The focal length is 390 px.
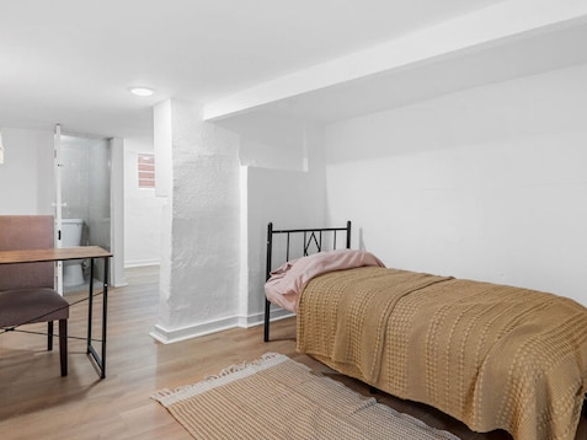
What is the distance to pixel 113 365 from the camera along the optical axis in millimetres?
2724

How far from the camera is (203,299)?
3424 millimetres

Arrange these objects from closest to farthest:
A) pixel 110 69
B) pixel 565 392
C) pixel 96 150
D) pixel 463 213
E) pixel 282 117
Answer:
1. pixel 565 392
2. pixel 110 69
3. pixel 463 213
4. pixel 282 117
5. pixel 96 150

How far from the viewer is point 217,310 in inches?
139

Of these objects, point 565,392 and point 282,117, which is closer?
point 565,392

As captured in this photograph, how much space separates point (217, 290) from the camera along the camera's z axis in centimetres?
351

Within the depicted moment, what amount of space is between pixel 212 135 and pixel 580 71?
106 inches

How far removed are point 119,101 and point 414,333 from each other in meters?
2.88

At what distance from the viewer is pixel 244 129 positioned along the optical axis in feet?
12.0

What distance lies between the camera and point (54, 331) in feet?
11.2

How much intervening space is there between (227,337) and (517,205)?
96.9 inches

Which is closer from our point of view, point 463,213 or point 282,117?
point 463,213

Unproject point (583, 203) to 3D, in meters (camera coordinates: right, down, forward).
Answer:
(1.82, -0.10, 2.51)

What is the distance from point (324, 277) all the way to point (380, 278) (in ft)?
1.25

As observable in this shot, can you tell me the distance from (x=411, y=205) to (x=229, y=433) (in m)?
2.36

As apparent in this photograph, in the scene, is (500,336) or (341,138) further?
(341,138)

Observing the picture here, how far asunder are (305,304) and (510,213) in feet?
5.26

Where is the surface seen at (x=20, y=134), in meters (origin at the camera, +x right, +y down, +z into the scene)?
(-3.14, -0.98, 4.48)

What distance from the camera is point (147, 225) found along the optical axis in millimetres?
7124

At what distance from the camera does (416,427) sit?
79.2 inches

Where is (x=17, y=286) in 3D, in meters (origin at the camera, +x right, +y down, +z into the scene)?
(-1.95, 0.47, 2.75)

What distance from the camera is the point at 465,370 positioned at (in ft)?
5.69

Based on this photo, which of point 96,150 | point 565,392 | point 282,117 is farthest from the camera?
point 96,150
